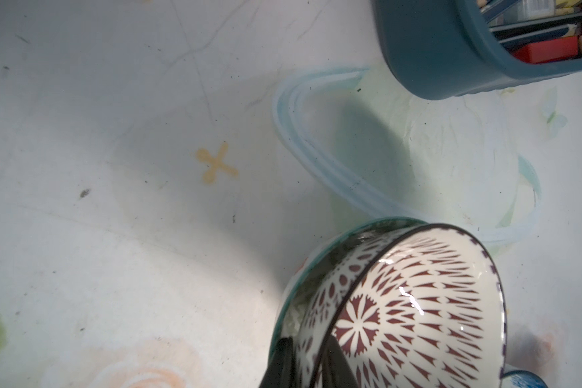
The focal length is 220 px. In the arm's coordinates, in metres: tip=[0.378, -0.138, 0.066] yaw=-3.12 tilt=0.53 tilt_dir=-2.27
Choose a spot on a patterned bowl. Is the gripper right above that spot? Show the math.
Patterned bowl: at (406, 302)
Where the gripper would land: (277, 287)
Error right in the picture ≈ 0.072 m
Error up in the picture ≈ -0.005 m
Picture right, in the arm's axes = (cos(yaw), sin(yaw)) = (cos(-3.12), sin(-3.12)) = (-1.000, -0.022)
Picture up, in the arm's axes = (-sin(yaw), cos(yaw)) = (0.022, -1.000)
Move = error right * picture right + error up * picture up = 0.072 * (-1.000, -0.022) + (-0.005) * (0.022, -1.000) = (-0.072, 0.003) m
Target = tip + move = (0.378, -0.138) + (-0.072, 0.003) = (0.306, -0.135) m
Distance to move = sqrt((-0.072)^2 + 0.003^2) = 0.072 m
Lined up (within 0.02 m)? 0.072 >= 0.02, so no
